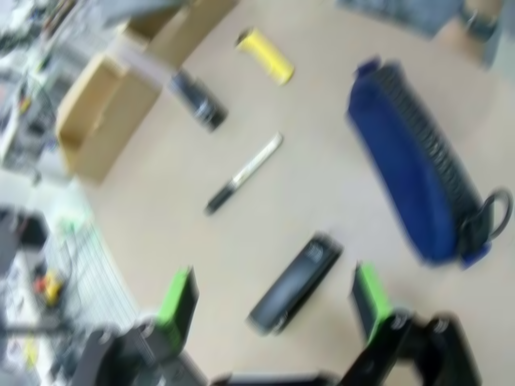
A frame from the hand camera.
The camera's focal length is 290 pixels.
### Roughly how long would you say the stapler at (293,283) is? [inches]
4.6

